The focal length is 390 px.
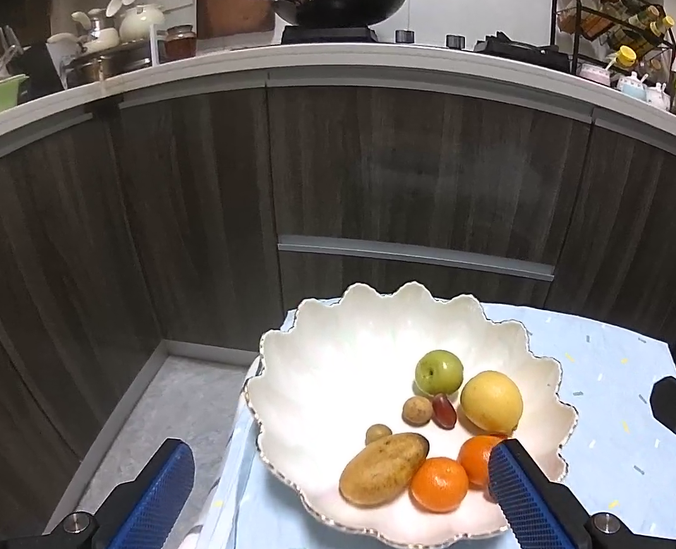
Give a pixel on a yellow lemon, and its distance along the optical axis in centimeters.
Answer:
(491, 402), 30.7 centimeters

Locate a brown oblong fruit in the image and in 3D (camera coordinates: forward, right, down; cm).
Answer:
(383, 467), at (25.7, 3.3, 14.0)

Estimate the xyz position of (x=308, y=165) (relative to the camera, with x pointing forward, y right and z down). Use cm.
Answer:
(71.5, -5.5, -20.8)

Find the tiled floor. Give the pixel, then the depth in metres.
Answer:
(155,411), 0.920 metres

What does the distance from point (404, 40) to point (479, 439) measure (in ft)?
2.287

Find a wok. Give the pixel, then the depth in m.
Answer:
(338, 4), 0.707 m

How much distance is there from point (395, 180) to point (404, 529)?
59.0cm

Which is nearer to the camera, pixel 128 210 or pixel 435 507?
pixel 435 507

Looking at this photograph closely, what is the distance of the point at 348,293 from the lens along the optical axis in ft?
1.354

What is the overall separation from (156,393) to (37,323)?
478 millimetres

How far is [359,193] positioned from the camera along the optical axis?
0.729m

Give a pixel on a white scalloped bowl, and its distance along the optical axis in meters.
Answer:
[345, 341], 0.401 meters

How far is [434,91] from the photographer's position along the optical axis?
603 mm

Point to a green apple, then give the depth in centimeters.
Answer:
(438, 372), 34.4 centimeters

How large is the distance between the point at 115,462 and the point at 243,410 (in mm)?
711

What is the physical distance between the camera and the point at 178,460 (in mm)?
88

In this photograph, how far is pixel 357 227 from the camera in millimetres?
767

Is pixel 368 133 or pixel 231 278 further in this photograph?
pixel 231 278

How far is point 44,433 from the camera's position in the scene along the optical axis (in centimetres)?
56.5

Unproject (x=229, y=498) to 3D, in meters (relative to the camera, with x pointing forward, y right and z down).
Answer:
(0.268, -0.090, 0.178)

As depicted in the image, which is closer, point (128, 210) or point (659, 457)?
point (659, 457)

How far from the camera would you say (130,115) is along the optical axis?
0.703 m

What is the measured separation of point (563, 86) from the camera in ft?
1.711
